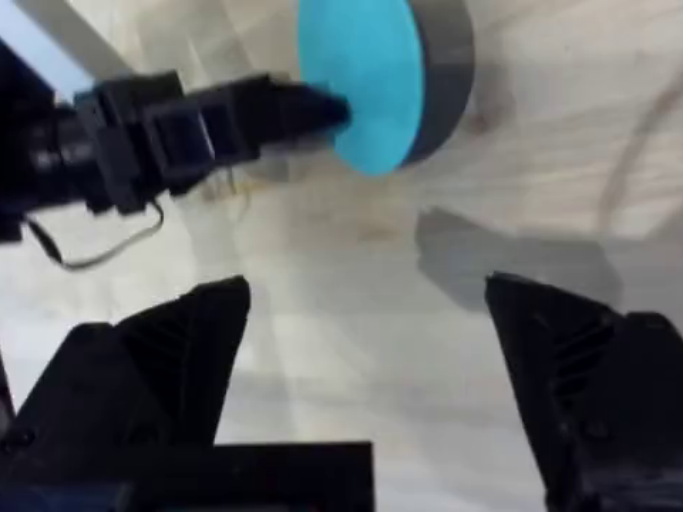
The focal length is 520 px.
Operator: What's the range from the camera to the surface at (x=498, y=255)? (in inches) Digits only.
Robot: 10.6
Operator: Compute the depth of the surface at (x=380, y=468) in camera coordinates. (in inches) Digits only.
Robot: 13.8
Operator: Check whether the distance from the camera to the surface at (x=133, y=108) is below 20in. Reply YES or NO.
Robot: YES.
